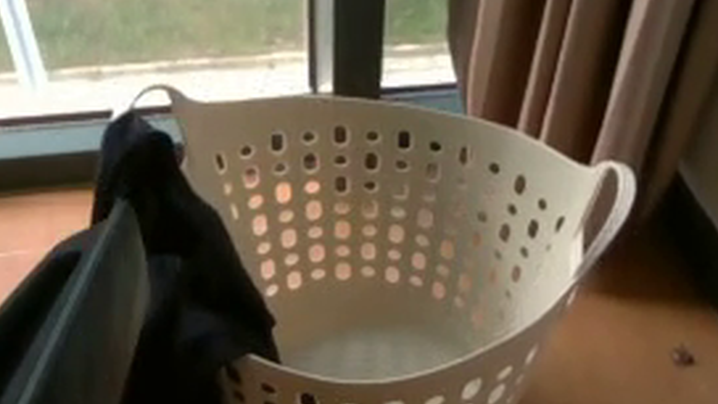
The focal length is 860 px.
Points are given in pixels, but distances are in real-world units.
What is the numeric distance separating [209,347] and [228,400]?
0.280ft

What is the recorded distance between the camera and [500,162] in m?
1.00

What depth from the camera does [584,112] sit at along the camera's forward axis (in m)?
1.23

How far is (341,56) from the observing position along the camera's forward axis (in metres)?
1.37

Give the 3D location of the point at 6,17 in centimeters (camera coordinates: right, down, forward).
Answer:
(-50.8, -26.5, 128.4)

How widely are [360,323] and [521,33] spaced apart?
0.48 metres

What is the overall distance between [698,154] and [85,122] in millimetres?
941

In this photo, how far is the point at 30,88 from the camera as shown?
4.531ft

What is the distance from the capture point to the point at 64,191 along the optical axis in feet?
4.28

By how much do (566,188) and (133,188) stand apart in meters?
0.45

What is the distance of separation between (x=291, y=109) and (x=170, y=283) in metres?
0.33

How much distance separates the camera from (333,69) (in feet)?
4.53

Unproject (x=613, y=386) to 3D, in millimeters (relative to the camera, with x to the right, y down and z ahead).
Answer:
(333, 241, 1082)

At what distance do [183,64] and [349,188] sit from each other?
19.34 inches

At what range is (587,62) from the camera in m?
1.18

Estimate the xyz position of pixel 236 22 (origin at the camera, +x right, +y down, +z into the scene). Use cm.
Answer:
(-19.2, -28.2, 139.9)

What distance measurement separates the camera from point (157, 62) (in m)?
1.41

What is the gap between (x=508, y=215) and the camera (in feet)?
3.32
